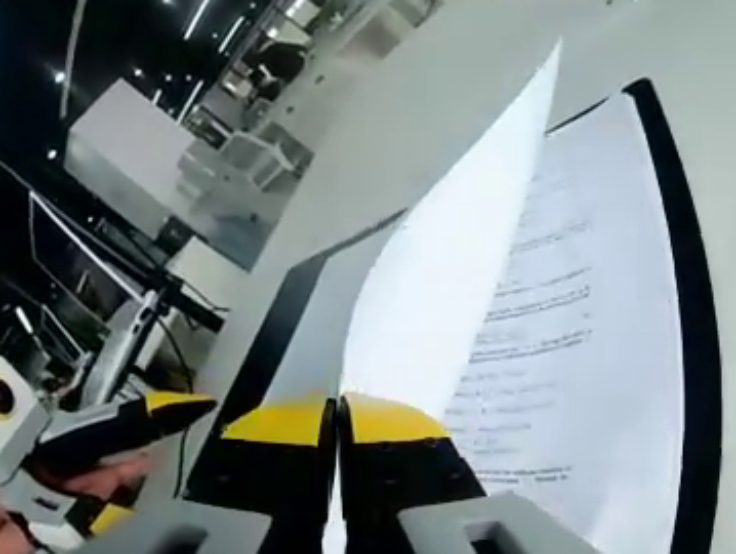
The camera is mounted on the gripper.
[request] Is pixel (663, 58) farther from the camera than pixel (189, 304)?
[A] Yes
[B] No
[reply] [B] No
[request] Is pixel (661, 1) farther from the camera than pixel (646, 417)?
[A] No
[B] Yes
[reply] [B] Yes
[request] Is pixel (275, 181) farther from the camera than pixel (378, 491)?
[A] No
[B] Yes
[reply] [B] Yes
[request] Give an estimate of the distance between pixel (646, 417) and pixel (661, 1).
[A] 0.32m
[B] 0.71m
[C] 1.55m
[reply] [A] 0.32m
